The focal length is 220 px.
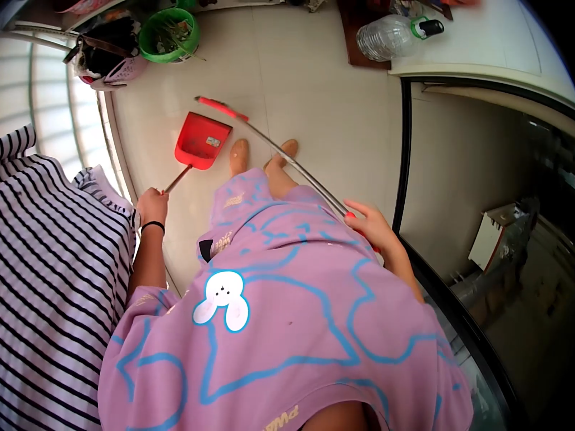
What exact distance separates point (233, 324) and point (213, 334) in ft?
0.074

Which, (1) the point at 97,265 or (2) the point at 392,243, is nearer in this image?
(1) the point at 97,265

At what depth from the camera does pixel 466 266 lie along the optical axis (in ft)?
6.551

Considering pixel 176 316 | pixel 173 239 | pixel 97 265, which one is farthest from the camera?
pixel 173 239

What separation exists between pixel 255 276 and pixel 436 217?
73.21 inches

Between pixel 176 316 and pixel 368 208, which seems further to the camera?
pixel 368 208

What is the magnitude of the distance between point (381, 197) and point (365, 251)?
1269mm

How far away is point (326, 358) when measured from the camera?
5.84 inches

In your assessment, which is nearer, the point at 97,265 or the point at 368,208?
the point at 97,265

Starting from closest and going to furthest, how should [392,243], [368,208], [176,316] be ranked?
[176,316]
[392,243]
[368,208]

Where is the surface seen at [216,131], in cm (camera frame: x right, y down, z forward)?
(-34.8, -43.0, 101.4)

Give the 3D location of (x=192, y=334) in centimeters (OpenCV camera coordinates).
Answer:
(-8.0, 10.4, 15.8)

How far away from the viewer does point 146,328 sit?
6.31 inches

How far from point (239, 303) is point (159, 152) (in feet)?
4.611

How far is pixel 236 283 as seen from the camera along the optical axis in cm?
20.4

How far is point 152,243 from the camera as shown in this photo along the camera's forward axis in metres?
0.368

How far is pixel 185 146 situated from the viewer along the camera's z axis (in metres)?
1.052

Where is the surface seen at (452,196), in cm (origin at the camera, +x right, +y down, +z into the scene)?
(140.8, -16.8, 147.7)

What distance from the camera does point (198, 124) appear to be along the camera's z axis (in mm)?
992

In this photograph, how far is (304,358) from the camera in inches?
5.70

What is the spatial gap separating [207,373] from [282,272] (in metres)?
0.122

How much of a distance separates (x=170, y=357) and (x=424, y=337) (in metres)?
0.243

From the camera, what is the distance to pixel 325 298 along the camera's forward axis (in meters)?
0.193
